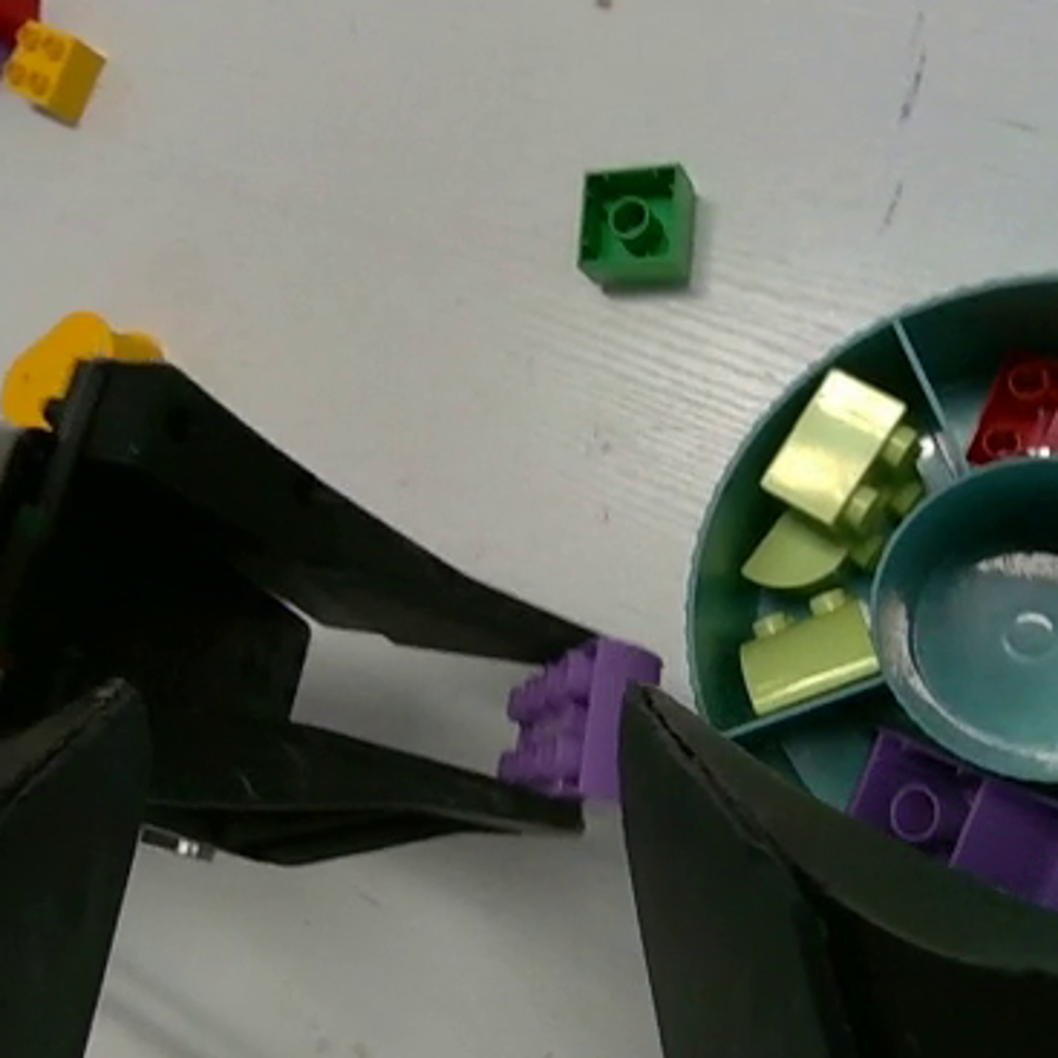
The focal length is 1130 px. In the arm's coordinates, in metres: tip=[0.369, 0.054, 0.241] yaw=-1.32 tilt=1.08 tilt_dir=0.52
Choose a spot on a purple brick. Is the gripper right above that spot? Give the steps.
Purple brick: pixel (566, 710)
Where the gripper would land: (733, 722)
Error right in the picture ≈ -0.008 m
Error up in the picture ≈ 0.001 m
Picture right, in the arm's axes = (cos(yaw), sin(yaw)) = (cos(-1.32), sin(-1.32)) = (0.248, -0.969)
Picture up, in the arm's axes = (-sin(yaw), cos(yaw)) = (0.969, 0.248)
Move = error right × picture right + error up × picture up = -0.008 × (0.248, -0.969) + 0.001 × (0.969, 0.248) = (-0.001, 0.008) m
Target = tip + move = (0.369, 0.054) + (-0.001, 0.008) = (0.368, 0.062) m
Length of the move = √((-0.001)² + 0.008²) = 0.008 m
Lined up (within 0.02 m)? 0.008 < 0.02, so yes
